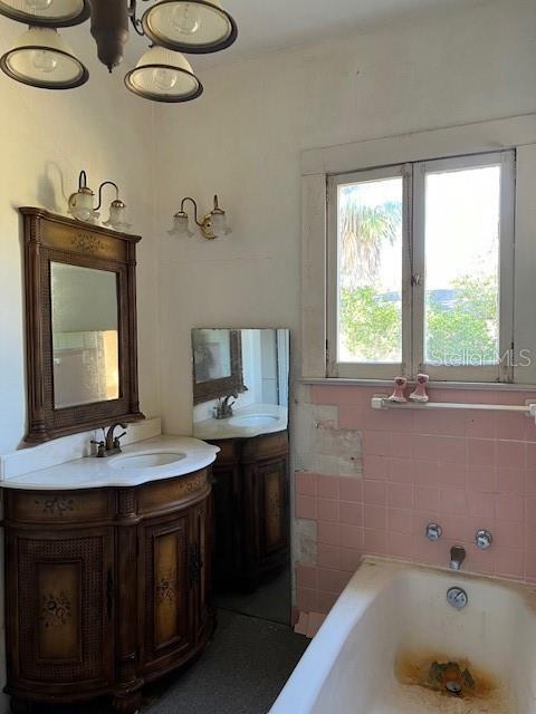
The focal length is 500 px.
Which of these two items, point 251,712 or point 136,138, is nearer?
point 251,712

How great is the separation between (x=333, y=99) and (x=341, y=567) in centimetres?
215

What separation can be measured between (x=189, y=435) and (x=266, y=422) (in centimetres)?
48

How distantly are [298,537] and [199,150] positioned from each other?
200 cm

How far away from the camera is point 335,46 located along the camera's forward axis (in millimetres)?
2266

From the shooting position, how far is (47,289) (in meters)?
2.06

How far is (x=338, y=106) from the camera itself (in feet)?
7.46

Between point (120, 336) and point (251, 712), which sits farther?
point (120, 336)

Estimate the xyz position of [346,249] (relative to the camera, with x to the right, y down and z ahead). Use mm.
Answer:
(361, -494, 2291)

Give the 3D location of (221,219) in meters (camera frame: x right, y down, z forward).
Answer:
(-0.22, -0.66, 2.40)

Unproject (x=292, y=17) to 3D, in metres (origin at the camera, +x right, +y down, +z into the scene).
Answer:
(0.10, -1.45, 2.13)

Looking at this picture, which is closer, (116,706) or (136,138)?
(116,706)

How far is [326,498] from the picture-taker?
232cm

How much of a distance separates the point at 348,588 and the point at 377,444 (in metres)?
0.61

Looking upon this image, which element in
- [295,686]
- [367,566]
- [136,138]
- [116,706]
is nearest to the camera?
[295,686]

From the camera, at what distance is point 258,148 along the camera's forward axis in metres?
2.44

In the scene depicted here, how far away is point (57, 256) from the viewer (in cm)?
211

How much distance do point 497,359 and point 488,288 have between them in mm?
295

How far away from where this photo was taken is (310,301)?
232 centimetres

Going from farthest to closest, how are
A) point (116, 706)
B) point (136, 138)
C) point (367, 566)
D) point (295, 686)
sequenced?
1. point (136, 138)
2. point (367, 566)
3. point (116, 706)
4. point (295, 686)

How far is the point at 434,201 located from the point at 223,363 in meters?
1.23

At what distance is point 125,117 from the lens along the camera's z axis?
2.51 m

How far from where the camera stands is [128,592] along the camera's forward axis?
6.15 feet
